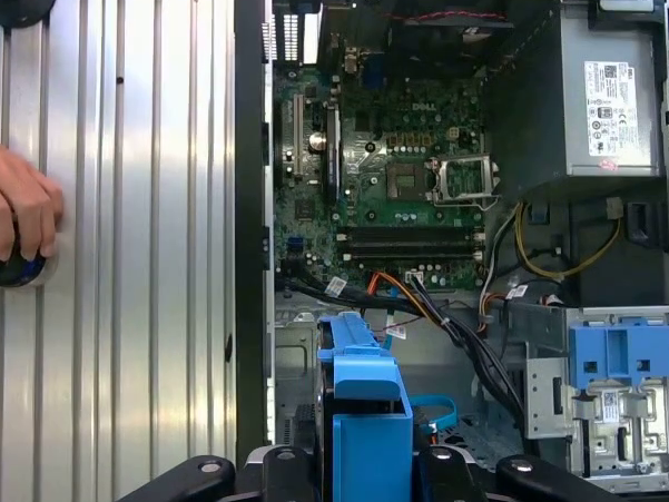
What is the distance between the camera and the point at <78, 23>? 48.4 centimeters
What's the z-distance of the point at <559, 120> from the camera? 36.2 centimeters
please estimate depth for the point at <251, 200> 31.1 centimeters
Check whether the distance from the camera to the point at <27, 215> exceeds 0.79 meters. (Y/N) N
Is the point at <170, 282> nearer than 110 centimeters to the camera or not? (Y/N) Y
